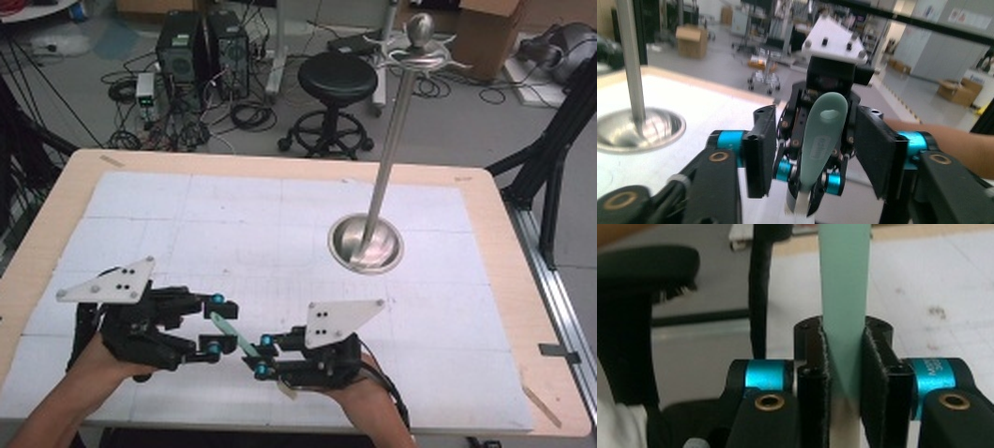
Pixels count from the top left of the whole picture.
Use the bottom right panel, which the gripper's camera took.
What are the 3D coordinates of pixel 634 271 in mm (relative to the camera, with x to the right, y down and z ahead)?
(-170, -68, 374)

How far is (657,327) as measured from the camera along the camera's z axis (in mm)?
1442

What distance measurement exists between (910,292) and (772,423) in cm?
34.7

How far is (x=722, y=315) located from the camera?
1.45 metres

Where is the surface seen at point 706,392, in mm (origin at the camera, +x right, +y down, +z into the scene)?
(-289, 183, 1143)

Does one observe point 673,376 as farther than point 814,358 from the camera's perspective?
Yes

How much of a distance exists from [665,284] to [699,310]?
45.80 inches

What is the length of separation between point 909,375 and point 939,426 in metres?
0.01

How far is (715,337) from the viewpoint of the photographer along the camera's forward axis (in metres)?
1.36

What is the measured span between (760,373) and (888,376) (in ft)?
0.10

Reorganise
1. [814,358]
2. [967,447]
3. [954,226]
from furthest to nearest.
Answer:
1. [954,226]
2. [814,358]
3. [967,447]

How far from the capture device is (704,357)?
4.186ft

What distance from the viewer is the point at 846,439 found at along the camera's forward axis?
10.5 cm

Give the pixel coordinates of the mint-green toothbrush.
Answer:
(844,261)

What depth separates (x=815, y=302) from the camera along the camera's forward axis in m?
0.38

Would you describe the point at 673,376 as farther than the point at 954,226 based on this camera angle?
Yes

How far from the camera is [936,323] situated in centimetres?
33.2

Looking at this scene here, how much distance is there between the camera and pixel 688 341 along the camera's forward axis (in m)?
1.36
